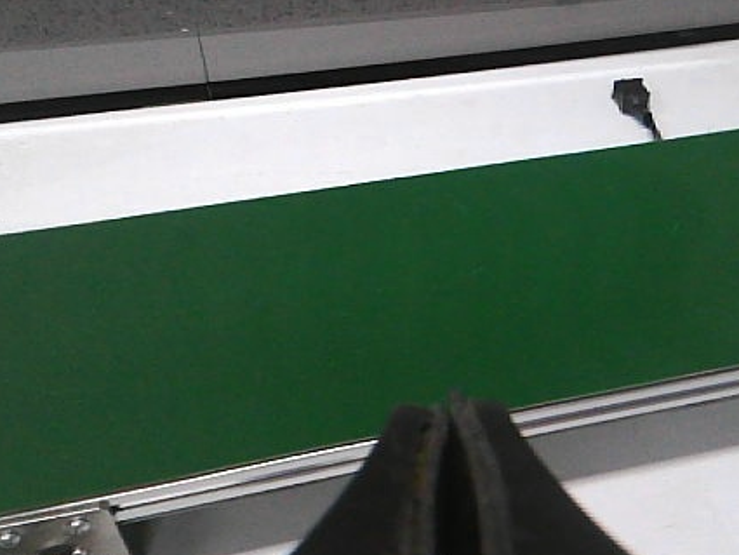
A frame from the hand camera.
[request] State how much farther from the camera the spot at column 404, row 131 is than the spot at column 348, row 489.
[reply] 19.3 inches
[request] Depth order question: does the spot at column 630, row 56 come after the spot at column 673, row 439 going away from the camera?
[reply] Yes
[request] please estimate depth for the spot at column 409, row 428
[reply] 4.2 inches
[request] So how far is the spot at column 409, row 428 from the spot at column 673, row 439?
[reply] 13.8 inches
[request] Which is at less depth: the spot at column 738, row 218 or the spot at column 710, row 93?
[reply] The spot at column 738, row 218
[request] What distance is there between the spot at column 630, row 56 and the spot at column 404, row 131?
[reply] 7.6 inches
